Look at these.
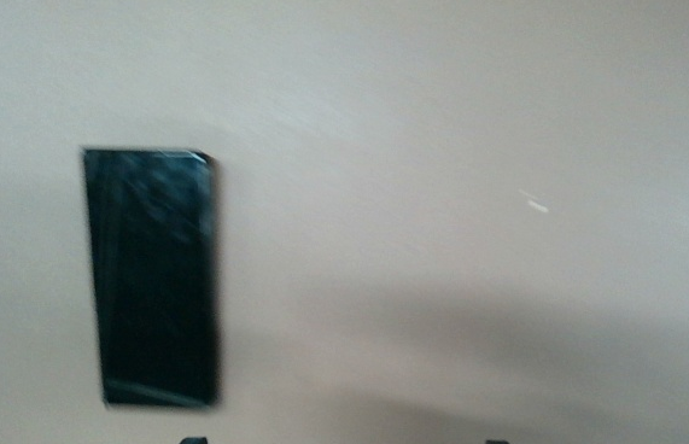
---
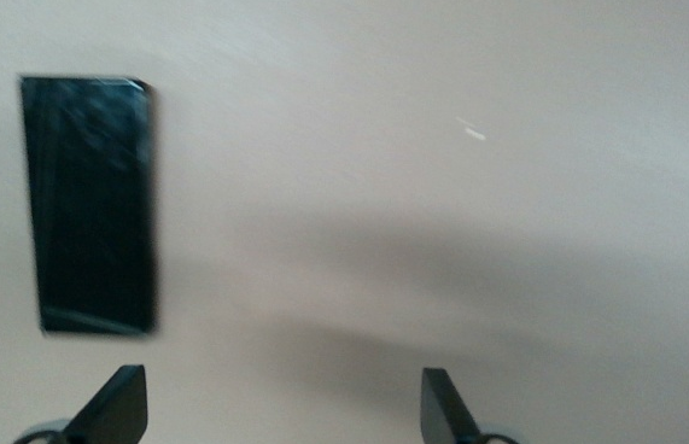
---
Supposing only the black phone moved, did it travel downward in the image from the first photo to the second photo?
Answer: No.
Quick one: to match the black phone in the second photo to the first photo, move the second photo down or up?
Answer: Down.
